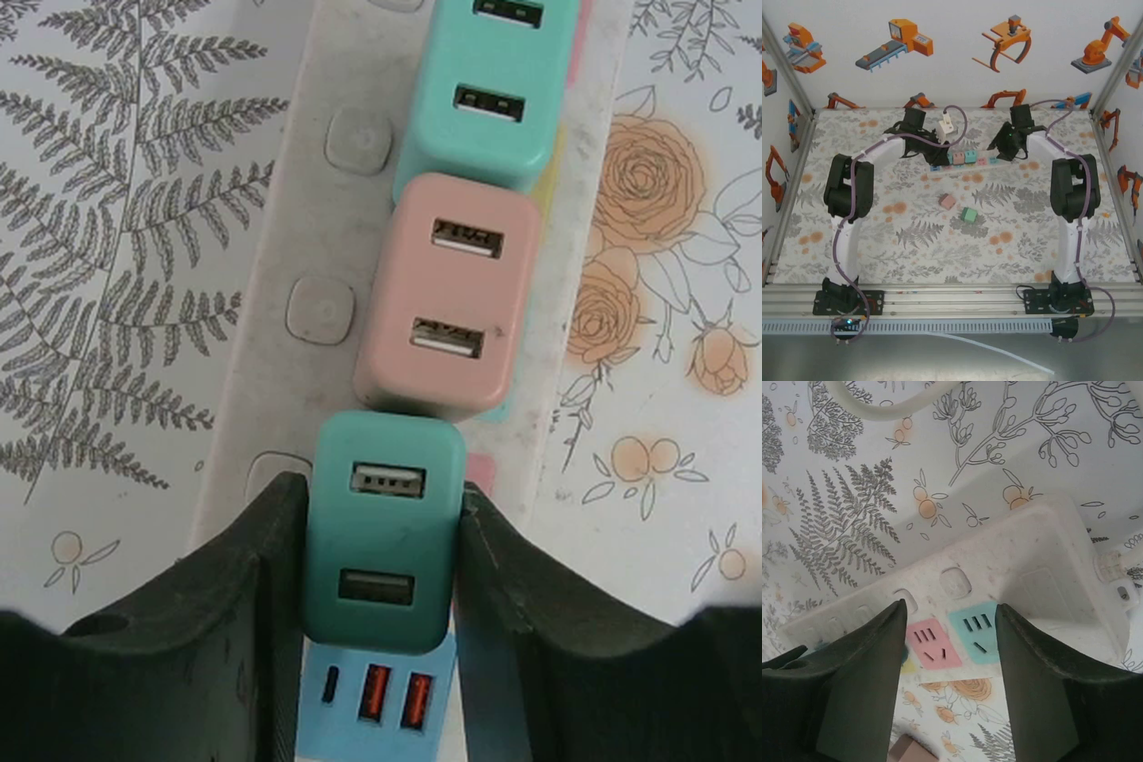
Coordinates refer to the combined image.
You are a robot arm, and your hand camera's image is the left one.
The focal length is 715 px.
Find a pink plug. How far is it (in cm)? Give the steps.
Position in the image: (434, 293)
Edge pixels: (427, 406), (473, 182)
Span in the image = √((473 − 427)² + (406 − 182)²) = 229 px
Real span ≈ 4.1 cm
Depth = focal length × real span ÷ span in the image = 715 × 4.1 ÷ 229 = 12.8 cm
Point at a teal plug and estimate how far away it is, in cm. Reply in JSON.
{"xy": [378, 555], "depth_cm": 12.0}
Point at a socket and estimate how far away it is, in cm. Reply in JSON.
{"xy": [314, 205], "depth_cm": 16.8}
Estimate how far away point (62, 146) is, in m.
0.194
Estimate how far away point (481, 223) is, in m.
0.125
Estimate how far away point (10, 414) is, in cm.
19.0
